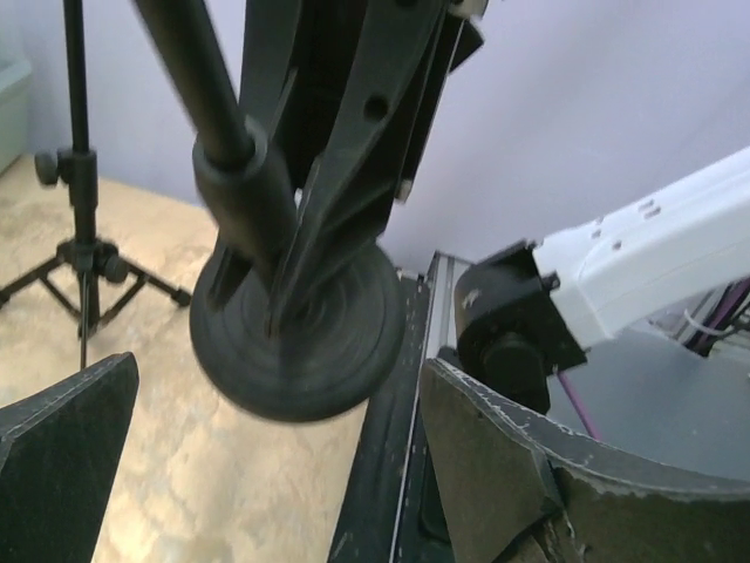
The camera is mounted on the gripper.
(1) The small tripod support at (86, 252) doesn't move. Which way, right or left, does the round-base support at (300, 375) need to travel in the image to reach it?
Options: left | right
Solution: left
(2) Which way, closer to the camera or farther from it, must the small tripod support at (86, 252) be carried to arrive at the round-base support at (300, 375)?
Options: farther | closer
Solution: closer
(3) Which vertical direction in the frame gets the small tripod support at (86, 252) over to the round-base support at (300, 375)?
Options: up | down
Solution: down
